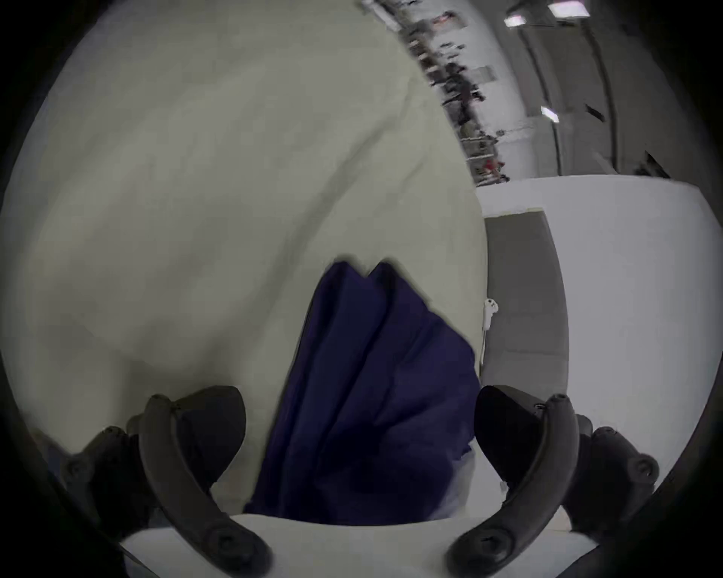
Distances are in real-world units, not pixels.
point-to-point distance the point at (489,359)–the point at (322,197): 818 mm
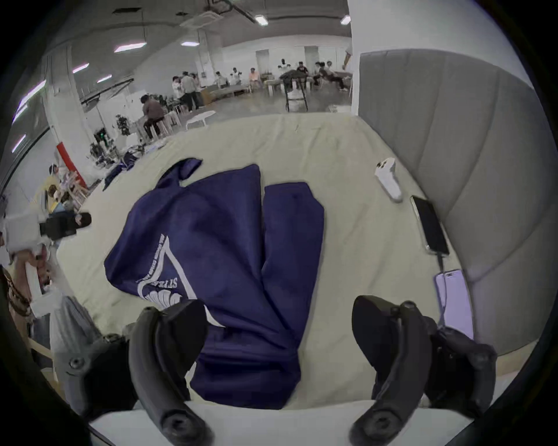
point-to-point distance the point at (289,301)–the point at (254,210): 168 mm
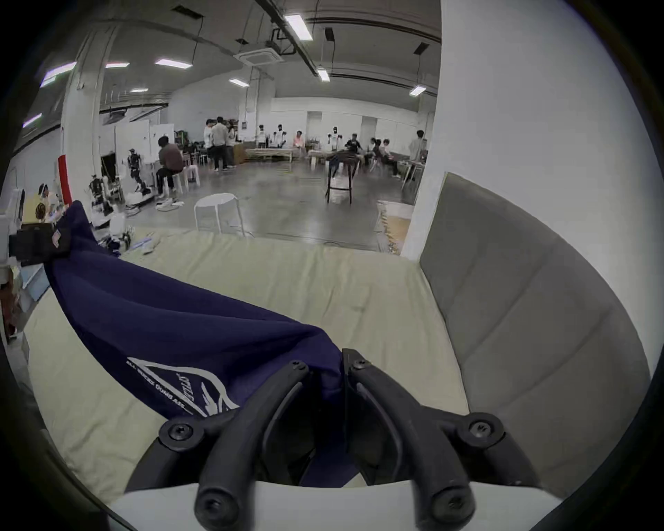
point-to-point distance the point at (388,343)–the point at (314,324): 188 mm
